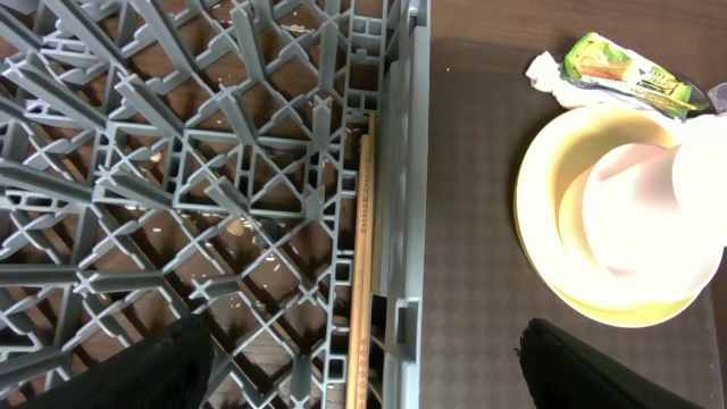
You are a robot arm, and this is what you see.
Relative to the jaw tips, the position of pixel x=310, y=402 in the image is lower.
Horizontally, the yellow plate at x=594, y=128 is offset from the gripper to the right.
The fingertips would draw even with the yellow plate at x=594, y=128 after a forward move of 250 mm.
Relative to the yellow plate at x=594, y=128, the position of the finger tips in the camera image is lower.
